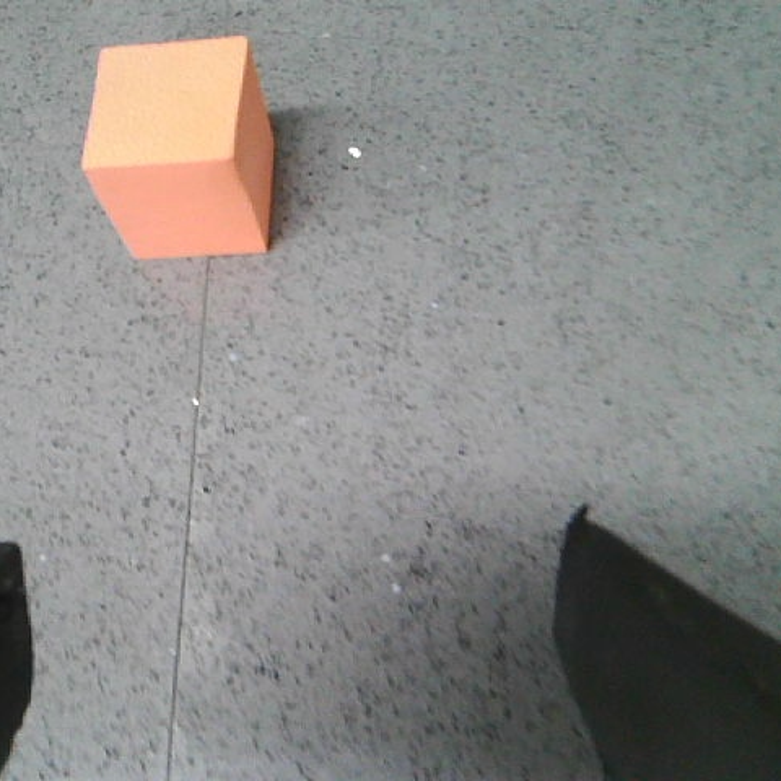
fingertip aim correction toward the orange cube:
0.042m to the left; 0.039m up
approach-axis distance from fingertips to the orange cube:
0.203m
